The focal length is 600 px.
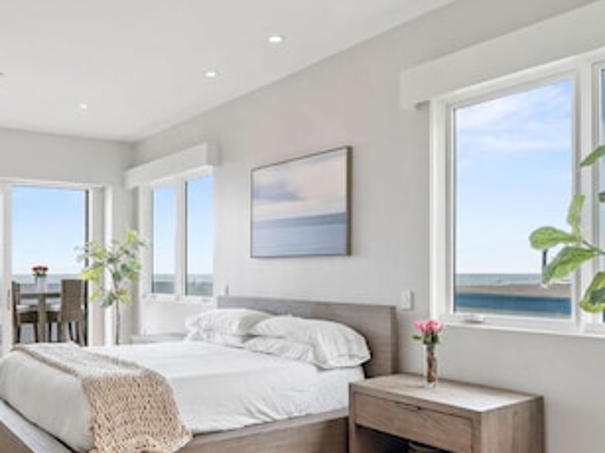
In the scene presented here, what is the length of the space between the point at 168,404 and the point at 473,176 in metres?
2.13

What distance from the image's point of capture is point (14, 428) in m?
2.91

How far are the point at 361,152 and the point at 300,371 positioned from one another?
1.53 metres

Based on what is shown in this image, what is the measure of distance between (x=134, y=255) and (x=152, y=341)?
5.51 feet

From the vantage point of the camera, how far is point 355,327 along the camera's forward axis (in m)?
3.94

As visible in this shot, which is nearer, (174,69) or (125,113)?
(174,69)

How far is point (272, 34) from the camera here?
3.93 metres

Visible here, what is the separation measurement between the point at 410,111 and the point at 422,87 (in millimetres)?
193

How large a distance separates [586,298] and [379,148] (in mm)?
1787

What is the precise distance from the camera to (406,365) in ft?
12.2

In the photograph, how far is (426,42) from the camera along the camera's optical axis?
12.2 feet

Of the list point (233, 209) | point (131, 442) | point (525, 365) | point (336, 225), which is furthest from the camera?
point (233, 209)

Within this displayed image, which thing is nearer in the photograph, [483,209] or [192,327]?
[483,209]

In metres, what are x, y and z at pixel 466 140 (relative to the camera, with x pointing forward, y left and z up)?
(3.66, -0.91, 0.48)

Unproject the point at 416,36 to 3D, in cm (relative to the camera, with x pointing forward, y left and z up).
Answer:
(379, -65, 112)

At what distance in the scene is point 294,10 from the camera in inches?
142

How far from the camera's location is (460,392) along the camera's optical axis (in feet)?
10.3

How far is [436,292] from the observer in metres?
3.61

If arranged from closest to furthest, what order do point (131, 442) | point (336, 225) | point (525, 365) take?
1. point (131, 442)
2. point (525, 365)
3. point (336, 225)

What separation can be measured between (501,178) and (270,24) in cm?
163

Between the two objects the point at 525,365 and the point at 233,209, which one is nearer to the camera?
the point at 525,365

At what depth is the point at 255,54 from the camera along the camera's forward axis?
14.0 ft

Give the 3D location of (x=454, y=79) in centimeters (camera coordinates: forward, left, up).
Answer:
(348, -80, 79)
